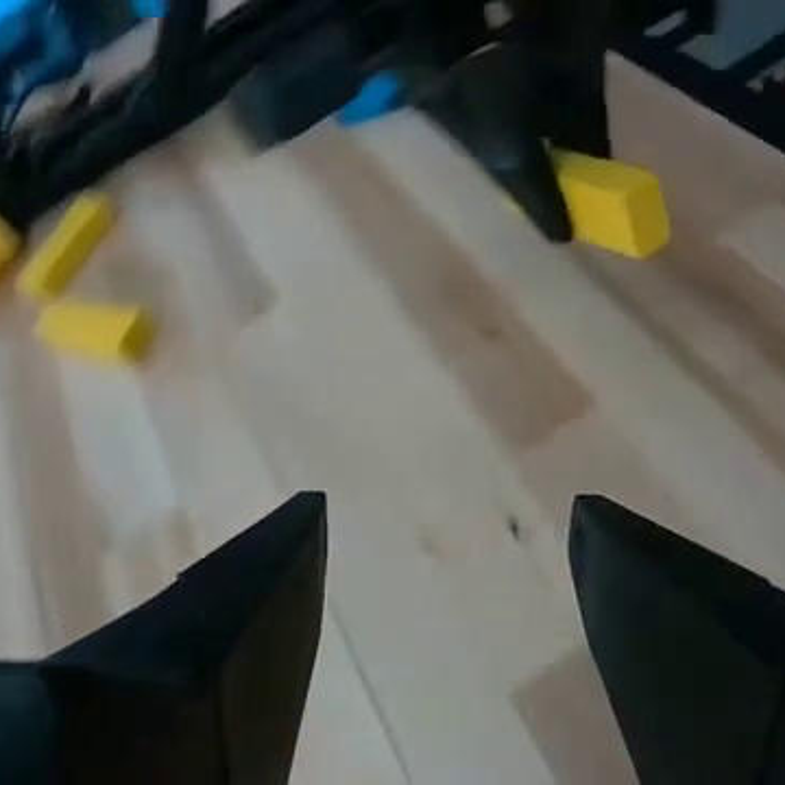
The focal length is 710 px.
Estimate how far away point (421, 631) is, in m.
0.258
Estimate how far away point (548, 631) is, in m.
0.244
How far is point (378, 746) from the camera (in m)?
0.242
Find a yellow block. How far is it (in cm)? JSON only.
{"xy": [62, 254], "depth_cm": 44.3}
